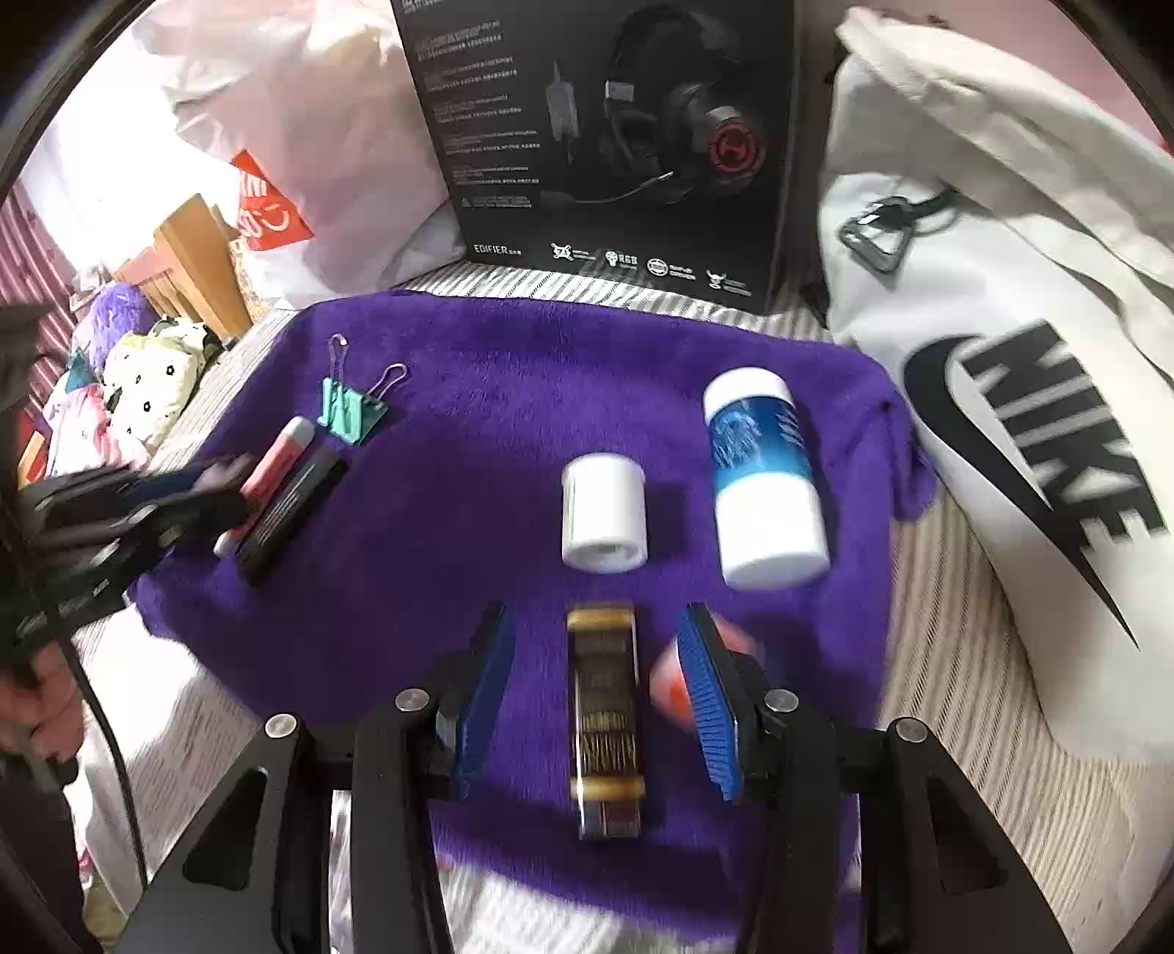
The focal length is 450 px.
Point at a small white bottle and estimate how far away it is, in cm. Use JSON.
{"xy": [602, 514], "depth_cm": 14.4}
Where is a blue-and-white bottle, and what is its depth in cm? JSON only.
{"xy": [763, 478], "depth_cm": 13.6}
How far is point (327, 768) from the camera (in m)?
0.060
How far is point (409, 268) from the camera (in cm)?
28.0
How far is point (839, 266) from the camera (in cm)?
17.2
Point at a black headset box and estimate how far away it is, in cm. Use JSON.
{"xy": [608, 132], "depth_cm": 16.9}
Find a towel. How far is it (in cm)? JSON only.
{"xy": [478, 382], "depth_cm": 21.7}
